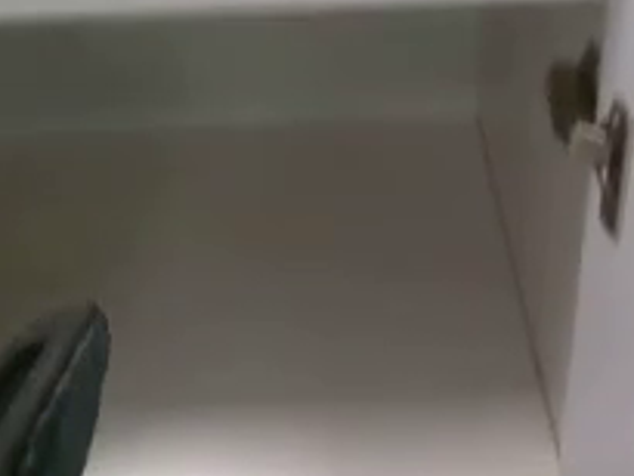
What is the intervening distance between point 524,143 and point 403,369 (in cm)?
16.4

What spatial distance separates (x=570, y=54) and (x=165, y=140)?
442mm

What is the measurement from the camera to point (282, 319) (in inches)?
27.81

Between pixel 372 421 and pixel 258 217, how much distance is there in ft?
0.750

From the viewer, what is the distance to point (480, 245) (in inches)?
29.63

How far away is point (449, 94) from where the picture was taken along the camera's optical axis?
0.889 metres

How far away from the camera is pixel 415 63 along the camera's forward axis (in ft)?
2.863

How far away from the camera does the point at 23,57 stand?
2.858 feet

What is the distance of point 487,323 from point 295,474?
180 millimetres

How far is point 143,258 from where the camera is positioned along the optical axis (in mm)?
767

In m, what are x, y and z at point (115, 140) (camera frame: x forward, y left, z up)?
(0.876, 0.163, 0.077)

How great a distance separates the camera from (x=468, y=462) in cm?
58.6

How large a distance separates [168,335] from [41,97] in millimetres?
292

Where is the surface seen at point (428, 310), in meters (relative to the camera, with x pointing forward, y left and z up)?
(0.706, -0.078, -0.052)

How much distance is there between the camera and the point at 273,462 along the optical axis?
23.67 inches

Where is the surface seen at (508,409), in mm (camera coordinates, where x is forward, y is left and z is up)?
(619, -120, -108)

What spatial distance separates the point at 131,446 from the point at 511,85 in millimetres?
340

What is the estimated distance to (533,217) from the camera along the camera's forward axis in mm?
621
